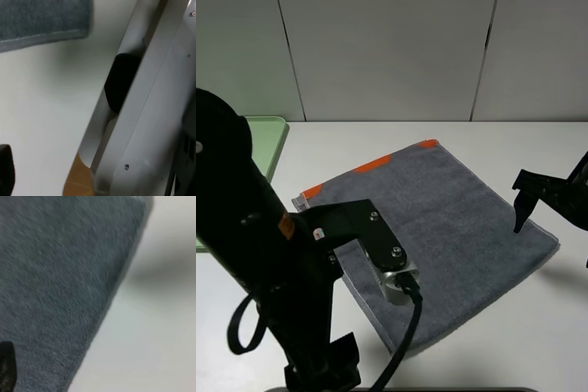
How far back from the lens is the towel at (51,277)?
about 193 mm
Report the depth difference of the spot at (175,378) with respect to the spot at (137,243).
about 31 mm
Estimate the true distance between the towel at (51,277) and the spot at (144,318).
about 83 mm
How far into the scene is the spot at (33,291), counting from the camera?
about 198 mm
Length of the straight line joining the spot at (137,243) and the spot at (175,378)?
about 123 mm
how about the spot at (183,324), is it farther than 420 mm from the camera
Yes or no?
no
